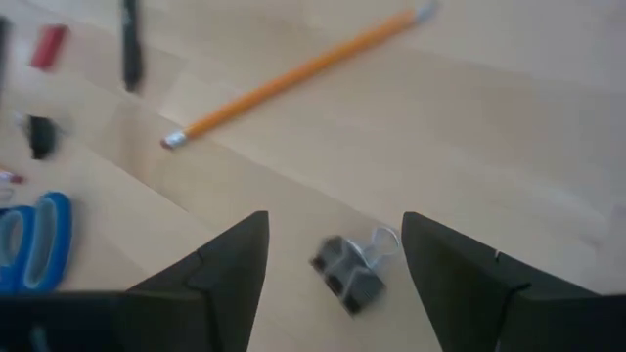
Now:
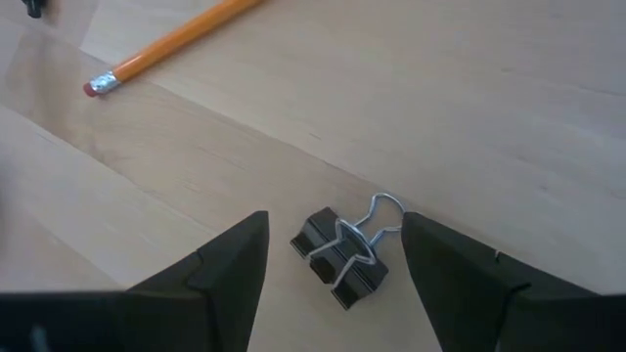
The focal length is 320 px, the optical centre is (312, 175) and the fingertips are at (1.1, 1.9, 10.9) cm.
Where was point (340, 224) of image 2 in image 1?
[345, 243]
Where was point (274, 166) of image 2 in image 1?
[301, 205]
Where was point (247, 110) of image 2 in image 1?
[284, 162]
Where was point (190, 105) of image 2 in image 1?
[241, 157]
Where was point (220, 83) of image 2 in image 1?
[265, 142]
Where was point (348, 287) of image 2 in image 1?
[352, 297]
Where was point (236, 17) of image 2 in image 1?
[279, 93]
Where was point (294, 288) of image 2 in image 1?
[312, 300]
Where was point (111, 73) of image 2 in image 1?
[181, 132]
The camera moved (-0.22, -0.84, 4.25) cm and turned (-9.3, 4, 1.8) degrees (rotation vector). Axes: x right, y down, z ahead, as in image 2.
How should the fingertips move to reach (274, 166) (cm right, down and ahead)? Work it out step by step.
Match in image 1: (301, 205)
Lens distortion: small, but the parallax is too slight for a reliable depth
Estimated depth ≈ 13.5 cm
Right of the camera = (x − centre x) × depth / focal length = (274 − 312) × 13.5 / 320 = -1.6 cm
Down from the camera = (y − centre y) × depth / focal length = (166 − 175) × 13.5 / 320 = -0.4 cm
Offset = (right, down, depth) − fingertips = (-1.6, -0.4, 13.5) − (1.1, 1.9, 10.9) = (-2.7, -2.3, 2.6) cm
Would closing now pinch that exact spot? no
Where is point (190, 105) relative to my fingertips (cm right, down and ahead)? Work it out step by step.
Match in image 1: (241, 157)
Lens distortion: small
With the camera's turn undone = (241, 157) rotated by (9.3, -4, -1.8) degrees = (214, 106)
Parallax in x = 214 − 190 = 24 px
Pixels from centre = 214 − 312 = -98 px
Depth = (focal length × move right − pixels from centre × move ahead) / parallax = (320 × (-0.22) − (-98) × 4.25) / 24 = (-70.4 − (-416.5)) / 24 = 346.1 / 24 = 14.4 cm
Right of the camera = (x − centre x) × depth / focal length = (190 − 312) × 14.4 / 320 = -5.5 cm
Down from the camera = (y − centre y) × depth / focal length = (105 − 175) × 14.4 / 320 = -3.1 cm
Offset = (right, down, depth) − fingertips = (-5.5, -3.1, 14.4) − (1.1, 1.9, 10.9) = (-6.6, -5.0, 3.5) cm
Would closing now pinch that exact spot? no
